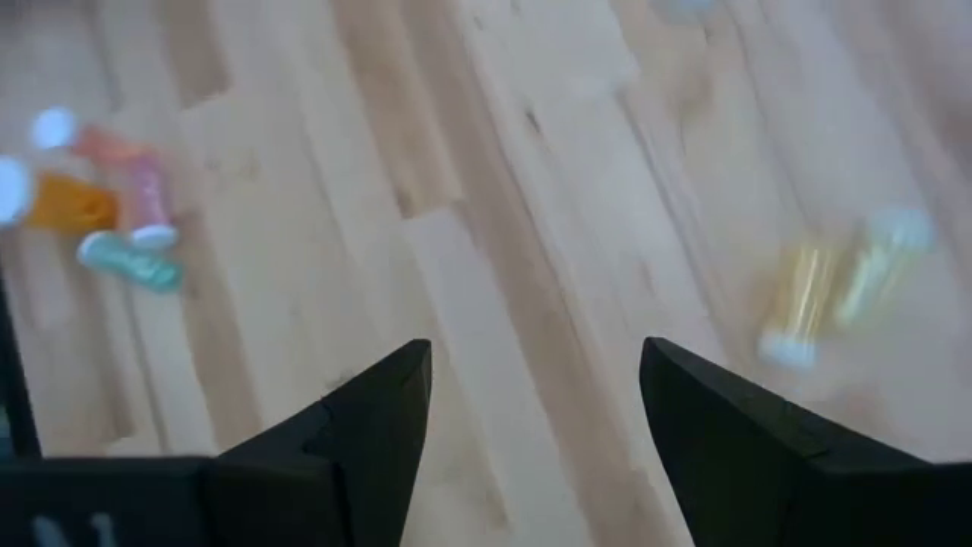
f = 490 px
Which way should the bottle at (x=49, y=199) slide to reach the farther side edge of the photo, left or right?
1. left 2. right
2.
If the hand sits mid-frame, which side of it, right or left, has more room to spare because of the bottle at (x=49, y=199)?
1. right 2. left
1.
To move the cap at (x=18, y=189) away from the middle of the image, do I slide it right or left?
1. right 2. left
2.
